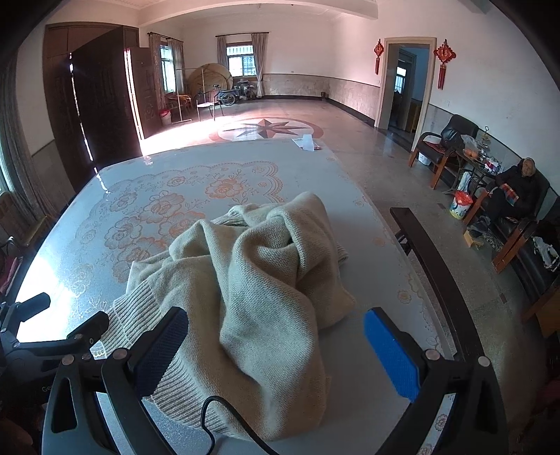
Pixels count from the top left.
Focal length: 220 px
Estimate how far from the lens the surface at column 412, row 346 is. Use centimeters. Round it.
7 cm
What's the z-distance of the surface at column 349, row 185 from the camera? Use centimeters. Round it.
41 cm
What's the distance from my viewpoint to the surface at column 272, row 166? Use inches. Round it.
18 in
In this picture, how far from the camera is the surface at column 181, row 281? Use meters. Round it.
0.23 m
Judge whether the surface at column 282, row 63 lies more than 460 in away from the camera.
no
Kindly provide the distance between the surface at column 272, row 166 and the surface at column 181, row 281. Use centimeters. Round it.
33 cm
